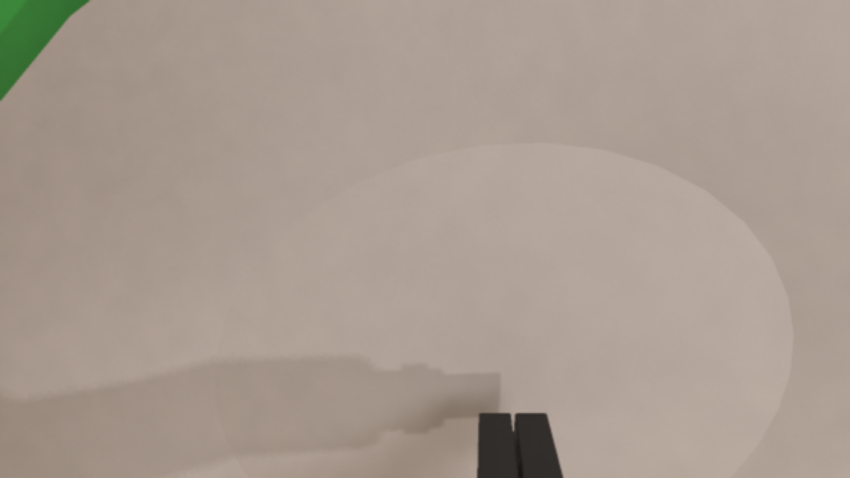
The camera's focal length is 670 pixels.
lateral/vertical alignment correction for the plate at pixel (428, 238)
Use inches.
=> I'd say 0.7 in left and 1.6 in up.
lateral/vertical alignment correction for the spot at pixel (587, 367)
Use inches.
=> I'd say 0.7 in right and 0.3 in up.
lateral/vertical alignment correction for the spot at pixel (287, 464)
Use inches.
=> I'd say 2.0 in left and 0.8 in down.
lateral/vertical alignment correction for the spot at pixel (785, 304)
Use inches.
=> I'd say 2.2 in right and 0.9 in up.
Distance from the jaw tips to the plate along the approach axis? Use inches.
=> Close to 0.4 in.
